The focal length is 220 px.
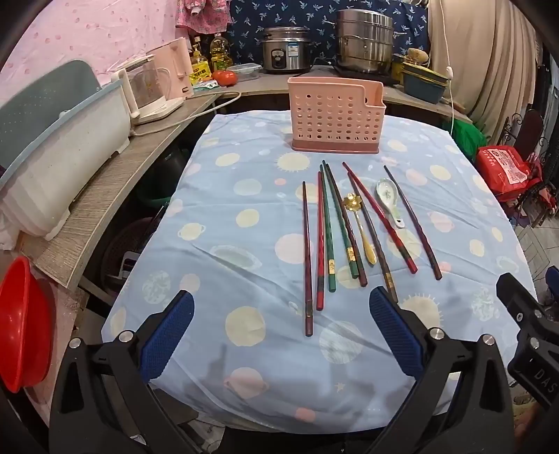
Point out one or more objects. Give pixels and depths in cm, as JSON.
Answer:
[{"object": "pink kettle", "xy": [175, 68], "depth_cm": 51.9}, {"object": "rice cooker", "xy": [285, 49], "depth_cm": 74.1}, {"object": "table", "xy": [217, 210], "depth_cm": 32.8}, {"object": "grey bench", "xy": [115, 182], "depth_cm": 31.9}, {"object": "tomato", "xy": [224, 77], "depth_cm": 73.0}, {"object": "empty pink holder", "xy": [335, 119], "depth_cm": 35.5}]

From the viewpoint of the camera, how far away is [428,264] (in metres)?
0.234

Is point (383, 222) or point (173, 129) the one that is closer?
point (383, 222)

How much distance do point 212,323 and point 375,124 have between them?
42.7cm

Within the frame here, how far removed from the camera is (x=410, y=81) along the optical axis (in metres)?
0.618

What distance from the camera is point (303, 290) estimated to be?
0.771ft

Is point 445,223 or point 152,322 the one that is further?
point 445,223

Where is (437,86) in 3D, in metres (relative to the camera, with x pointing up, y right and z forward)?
(0.570, 0.642, 0.552)

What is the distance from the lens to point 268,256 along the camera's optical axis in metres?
0.267

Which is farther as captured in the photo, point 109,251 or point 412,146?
point 109,251

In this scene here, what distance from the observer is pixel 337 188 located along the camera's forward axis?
1.111ft

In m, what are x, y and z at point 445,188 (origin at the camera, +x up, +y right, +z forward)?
(0.073, 0.320, 0.320)

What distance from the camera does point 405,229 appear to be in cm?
27.4

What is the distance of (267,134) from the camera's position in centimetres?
48.1

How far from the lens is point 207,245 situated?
0.937 feet

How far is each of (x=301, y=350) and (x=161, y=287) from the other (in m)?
0.193

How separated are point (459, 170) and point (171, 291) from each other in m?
0.608

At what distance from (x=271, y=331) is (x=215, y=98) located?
71.2 cm
